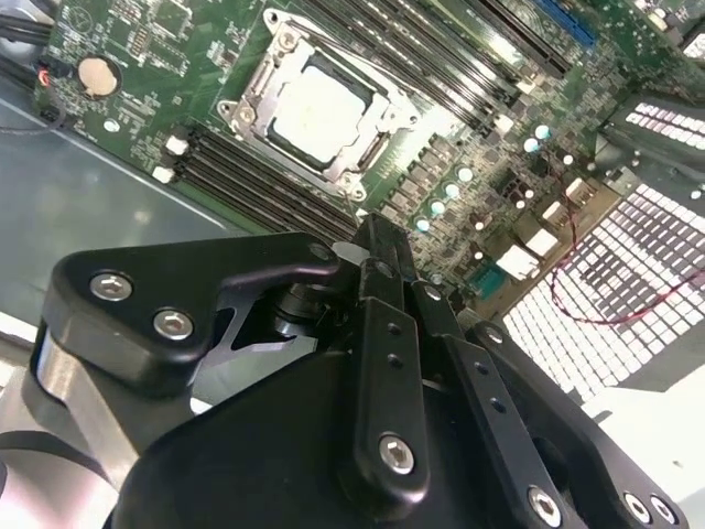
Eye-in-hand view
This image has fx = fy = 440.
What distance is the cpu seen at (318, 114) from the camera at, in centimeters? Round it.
I'd estimate 25 cm.
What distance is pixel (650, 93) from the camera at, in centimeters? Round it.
I'd estimate 24 cm.
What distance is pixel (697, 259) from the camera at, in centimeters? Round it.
I'd estimate 19 cm.
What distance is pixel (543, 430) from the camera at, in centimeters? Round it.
I'd estimate 10 cm.
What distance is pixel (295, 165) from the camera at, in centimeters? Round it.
I'd estimate 27 cm.
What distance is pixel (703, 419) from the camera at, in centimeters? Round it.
I'd estimate 40 cm.
